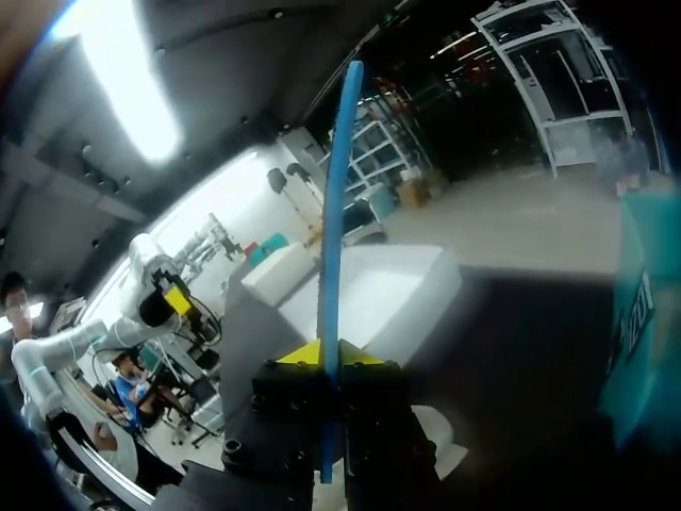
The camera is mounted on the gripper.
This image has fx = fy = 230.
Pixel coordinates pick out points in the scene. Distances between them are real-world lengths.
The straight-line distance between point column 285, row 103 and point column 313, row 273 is 4.36 meters.
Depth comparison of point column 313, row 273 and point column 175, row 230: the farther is point column 175, row 230.
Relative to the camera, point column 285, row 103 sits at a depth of 3.77 meters.
